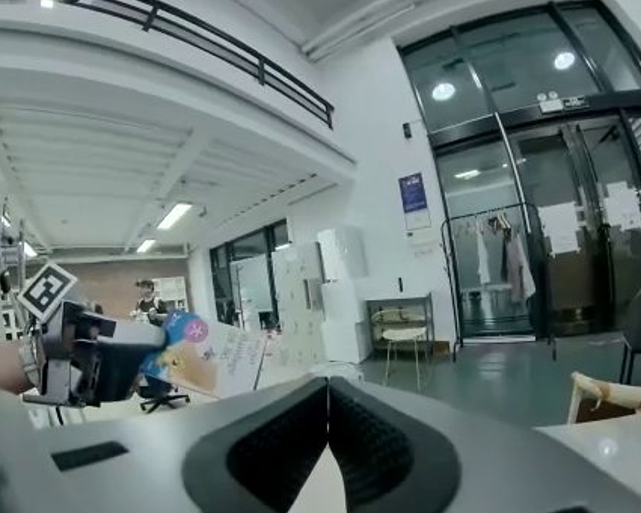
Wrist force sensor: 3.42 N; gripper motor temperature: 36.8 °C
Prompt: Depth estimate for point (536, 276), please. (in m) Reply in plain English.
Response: In camera coordinates, point (536, 276) has a depth of 1.89 m.

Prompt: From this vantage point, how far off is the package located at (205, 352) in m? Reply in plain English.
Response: Measured from the camera, the package located at (205, 352) is 0.23 m away.

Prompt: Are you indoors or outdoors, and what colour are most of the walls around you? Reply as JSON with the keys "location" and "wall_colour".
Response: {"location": "indoors", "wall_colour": "white"}

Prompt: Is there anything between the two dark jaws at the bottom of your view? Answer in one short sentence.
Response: No, the jaws are closed together with nothing visible between them.

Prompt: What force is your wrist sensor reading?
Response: 3.42 N

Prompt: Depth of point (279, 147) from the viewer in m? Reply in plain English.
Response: Point (279, 147) lies at roughly 2.06 m from the camera.

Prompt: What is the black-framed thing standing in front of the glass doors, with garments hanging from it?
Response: A clothes rack

